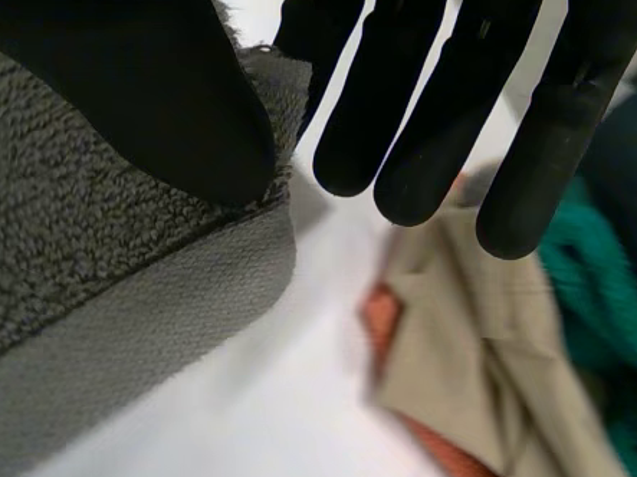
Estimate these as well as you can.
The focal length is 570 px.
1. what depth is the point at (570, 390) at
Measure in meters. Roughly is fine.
approximately 0.23 m
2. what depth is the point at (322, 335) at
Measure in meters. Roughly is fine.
approximately 0.26 m
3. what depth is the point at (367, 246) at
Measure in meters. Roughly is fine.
approximately 0.31 m
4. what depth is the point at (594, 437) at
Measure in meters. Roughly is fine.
approximately 0.23 m
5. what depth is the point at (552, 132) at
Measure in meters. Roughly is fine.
approximately 0.12 m
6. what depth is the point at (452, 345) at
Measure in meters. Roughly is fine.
approximately 0.25 m
